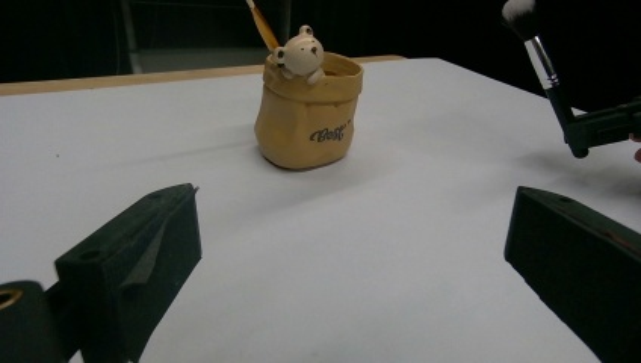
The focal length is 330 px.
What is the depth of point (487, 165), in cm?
31.6
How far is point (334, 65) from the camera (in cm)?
28.4
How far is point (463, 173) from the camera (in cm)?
29.8
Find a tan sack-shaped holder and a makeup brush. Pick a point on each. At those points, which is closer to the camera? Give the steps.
Tan sack-shaped holder: at (307, 115), depth ~ 24.0 cm
Makeup brush: at (546, 71), depth ~ 27.6 cm
Compare the depths: 24.0 < 27.6
Closer to the camera: tan sack-shaped holder
